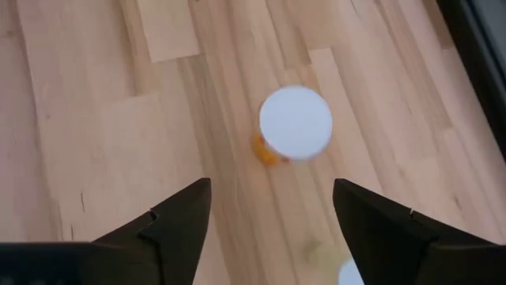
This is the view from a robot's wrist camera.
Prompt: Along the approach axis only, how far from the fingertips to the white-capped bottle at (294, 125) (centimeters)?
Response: roughly 5.2 cm

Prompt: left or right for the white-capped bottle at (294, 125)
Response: right

